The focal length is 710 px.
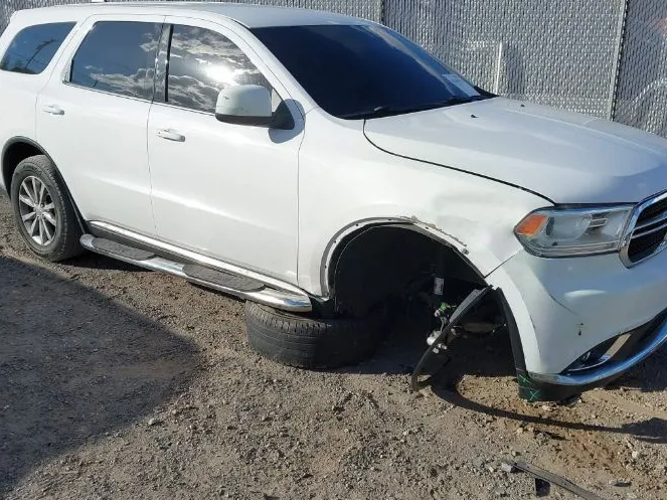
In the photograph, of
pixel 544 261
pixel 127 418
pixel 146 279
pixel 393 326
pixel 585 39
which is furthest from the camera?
pixel 585 39

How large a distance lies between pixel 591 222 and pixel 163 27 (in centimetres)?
297

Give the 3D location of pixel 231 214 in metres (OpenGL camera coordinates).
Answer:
(-0.57, 0.20, -4.04)

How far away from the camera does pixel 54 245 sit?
5.48 meters

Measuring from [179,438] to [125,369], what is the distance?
823 mm

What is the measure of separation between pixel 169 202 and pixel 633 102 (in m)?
6.17

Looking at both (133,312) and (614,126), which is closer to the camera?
(614,126)

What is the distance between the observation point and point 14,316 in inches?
187

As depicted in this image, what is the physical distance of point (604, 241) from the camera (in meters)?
3.07

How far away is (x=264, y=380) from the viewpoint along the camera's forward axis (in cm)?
394

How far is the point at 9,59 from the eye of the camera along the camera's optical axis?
18.5 ft

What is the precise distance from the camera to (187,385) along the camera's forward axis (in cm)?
389

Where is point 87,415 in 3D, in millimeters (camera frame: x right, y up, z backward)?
(-1227, -826, -3591)

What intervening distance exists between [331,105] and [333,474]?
1.89 metres

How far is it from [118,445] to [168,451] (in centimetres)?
24

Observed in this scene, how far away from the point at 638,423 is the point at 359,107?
2176 mm

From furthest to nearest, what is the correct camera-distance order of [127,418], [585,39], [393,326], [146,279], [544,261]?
[585,39], [146,279], [393,326], [127,418], [544,261]

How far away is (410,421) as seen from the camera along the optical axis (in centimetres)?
359

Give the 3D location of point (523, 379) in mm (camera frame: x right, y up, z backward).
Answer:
(851, -580, -3210)

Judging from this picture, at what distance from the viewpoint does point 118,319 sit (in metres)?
4.74

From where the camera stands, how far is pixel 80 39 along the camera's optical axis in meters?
5.08

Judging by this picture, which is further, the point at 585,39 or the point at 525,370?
the point at 585,39

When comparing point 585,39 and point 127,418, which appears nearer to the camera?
point 127,418
